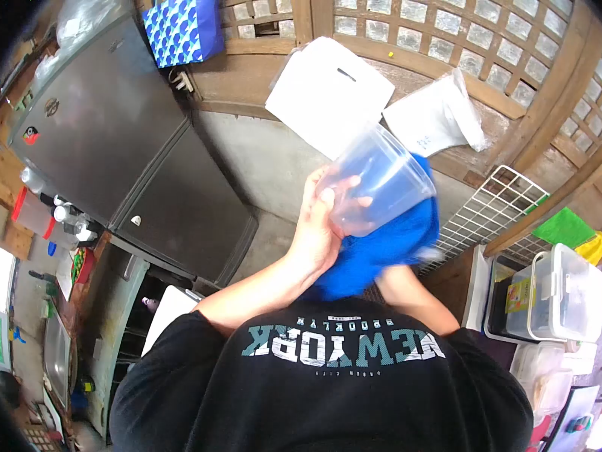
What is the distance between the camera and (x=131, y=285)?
40.33 inches

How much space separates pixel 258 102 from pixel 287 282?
0.663 metres

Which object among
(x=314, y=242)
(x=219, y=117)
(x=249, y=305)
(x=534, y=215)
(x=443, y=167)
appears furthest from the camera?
(x=219, y=117)

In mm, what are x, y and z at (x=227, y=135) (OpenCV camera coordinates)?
(-350, -428, 1001)

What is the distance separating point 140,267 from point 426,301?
134.8 cm

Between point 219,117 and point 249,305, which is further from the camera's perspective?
point 219,117

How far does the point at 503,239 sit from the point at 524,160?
0.287 meters

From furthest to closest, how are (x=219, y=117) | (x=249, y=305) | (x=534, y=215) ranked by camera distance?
(x=219, y=117) → (x=534, y=215) → (x=249, y=305)

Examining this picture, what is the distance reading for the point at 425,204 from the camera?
0.243 m

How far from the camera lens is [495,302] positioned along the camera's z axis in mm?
540

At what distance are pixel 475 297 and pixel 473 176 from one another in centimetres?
38.9

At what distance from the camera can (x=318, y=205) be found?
0.248 meters

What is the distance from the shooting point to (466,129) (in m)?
0.376

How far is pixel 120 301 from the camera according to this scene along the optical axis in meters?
1.004

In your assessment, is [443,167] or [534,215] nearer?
[534,215]

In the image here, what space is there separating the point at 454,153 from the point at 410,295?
0.479 metres

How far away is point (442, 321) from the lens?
297 mm

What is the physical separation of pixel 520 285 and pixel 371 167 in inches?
23.83

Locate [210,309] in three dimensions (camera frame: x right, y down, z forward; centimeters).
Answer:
(-13.6, 12.2, 31.0)

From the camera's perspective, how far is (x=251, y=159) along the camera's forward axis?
110.9 centimetres

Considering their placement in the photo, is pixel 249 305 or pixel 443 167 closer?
pixel 249 305

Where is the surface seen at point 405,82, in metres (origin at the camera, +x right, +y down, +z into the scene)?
(0.244, -0.355, 0.442)

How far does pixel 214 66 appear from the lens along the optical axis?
62.6cm
